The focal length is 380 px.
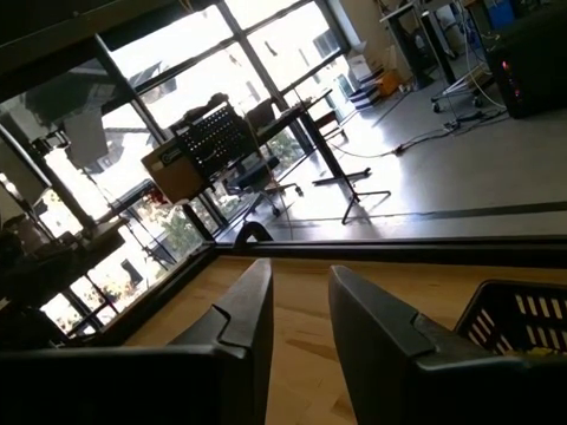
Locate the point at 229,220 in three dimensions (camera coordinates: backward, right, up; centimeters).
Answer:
(-394.3, -55.3, -7.8)

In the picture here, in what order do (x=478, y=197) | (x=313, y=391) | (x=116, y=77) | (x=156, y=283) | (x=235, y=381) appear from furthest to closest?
(x=116, y=77), (x=478, y=197), (x=156, y=283), (x=313, y=391), (x=235, y=381)

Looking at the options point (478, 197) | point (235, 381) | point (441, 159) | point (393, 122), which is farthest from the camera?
point (393, 122)

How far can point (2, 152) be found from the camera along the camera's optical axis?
1057mm

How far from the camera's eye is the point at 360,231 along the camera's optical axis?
98.70 inches

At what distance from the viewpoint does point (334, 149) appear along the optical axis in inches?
168.22

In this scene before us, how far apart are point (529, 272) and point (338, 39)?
5.093m

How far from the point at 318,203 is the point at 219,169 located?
1123 mm

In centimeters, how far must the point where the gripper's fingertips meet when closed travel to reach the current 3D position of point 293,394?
28.7

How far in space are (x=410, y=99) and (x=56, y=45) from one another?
3.753 m

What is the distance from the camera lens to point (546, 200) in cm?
177.6

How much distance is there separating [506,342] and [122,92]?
13.448ft

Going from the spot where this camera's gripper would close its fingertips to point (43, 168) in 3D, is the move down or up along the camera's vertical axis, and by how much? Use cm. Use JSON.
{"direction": "up", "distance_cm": 16.7}

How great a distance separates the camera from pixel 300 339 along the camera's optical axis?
0.418 metres

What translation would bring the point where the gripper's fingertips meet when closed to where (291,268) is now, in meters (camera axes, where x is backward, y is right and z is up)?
(-0.470, 0.003, -0.066)

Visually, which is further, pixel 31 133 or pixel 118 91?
pixel 118 91

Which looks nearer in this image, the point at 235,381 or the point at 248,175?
the point at 235,381

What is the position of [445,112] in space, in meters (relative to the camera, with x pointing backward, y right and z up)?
(-3.546, 1.492, 0.918)

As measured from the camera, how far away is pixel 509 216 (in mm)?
1809

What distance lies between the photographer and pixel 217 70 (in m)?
4.143

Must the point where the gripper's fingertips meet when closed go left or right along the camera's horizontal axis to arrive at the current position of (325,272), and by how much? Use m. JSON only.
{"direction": "right", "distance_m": 0.048}

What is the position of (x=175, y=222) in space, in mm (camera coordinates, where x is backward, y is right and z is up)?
(-3547, -1006, -93)

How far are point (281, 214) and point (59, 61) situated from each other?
2529mm

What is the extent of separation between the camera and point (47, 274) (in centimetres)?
51.9

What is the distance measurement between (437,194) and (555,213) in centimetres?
75.5

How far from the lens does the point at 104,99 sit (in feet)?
12.153

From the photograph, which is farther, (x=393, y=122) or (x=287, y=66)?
(x=287, y=66)
